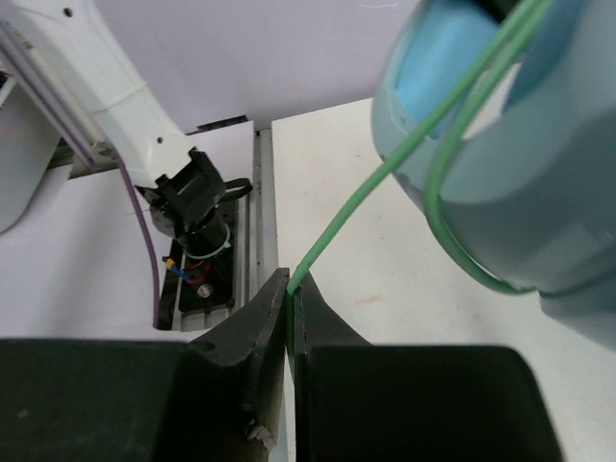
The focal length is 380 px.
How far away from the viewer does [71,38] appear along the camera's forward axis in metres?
0.286

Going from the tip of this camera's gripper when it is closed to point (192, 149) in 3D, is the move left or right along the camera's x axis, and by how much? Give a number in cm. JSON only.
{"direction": "left", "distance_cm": 11.5}

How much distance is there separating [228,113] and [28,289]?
435 millimetres

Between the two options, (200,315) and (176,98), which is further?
(176,98)

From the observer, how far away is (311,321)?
92mm

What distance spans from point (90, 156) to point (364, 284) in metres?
0.587

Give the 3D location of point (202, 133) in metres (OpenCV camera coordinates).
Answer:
(-0.202, -0.197, 0.718)

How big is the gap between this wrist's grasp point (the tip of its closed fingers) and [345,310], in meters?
0.278

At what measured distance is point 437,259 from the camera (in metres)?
0.432

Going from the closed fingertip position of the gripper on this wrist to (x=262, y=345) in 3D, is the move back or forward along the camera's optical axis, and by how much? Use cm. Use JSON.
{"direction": "back", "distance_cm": 7.3}

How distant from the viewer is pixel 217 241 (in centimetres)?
48.0

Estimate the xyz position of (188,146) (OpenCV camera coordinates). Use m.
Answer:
(-0.124, -0.093, 0.388)

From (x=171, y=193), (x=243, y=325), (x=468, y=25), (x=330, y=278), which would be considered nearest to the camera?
(x=243, y=325)

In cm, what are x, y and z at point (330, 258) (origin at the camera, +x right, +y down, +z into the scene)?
(2.7, 2.7, 46.7)

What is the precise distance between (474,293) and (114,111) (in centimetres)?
38.9

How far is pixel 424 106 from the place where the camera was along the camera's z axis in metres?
0.132

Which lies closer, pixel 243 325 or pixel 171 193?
pixel 243 325

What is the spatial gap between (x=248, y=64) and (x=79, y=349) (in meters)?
0.686

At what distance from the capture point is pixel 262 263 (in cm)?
48.9

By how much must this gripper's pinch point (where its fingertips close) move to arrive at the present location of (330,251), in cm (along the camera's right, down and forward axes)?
(3.4, 0.2, 32.4)

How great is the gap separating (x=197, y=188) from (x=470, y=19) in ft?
1.039

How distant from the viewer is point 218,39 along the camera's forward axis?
608 mm

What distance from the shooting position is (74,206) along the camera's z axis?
2.159 ft

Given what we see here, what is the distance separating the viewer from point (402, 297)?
1.349ft

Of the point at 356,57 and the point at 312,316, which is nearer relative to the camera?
the point at 312,316

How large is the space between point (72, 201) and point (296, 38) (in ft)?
1.587

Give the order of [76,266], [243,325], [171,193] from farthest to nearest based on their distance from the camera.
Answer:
[76,266] > [171,193] > [243,325]
